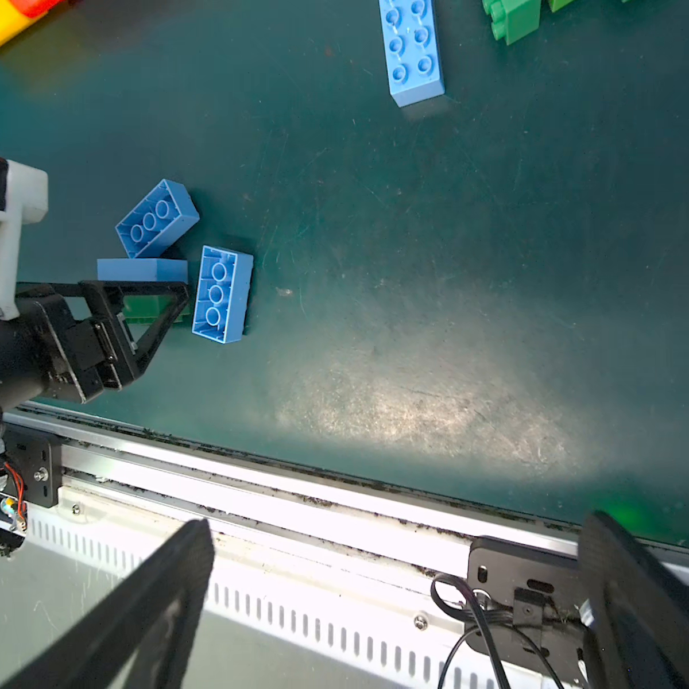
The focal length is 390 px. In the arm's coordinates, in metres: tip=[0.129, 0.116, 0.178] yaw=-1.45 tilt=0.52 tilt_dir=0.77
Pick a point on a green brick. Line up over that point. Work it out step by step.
Green brick: at (151, 306)
Going straight down, the gripper lands at: (461, 388)
Offset right in the image ≈ -0.238 m
Offset up in the image ≈ 0.049 m
Image right, in the arm's axes = (cos(yaw), sin(yaw)) = (cos(-1.45), sin(-1.45)) = (0.121, -0.993)
Image up, in the arm's axes = (-sin(yaw), cos(yaw)) = (0.993, 0.121)
Move = offset right * image right + offset up * image up = -0.238 * (0.121, -0.993) + 0.049 * (0.993, 0.121) = (0.020, 0.242) m
New position = tip + move = (0.129, 0.116) + (0.020, 0.242) = (0.149, 0.358) m
Distance to move = sqrt(0.020^2 + 0.242^2) = 0.243 m
Lined up already (within 0.02 m)? 0.243 >= 0.02, so no
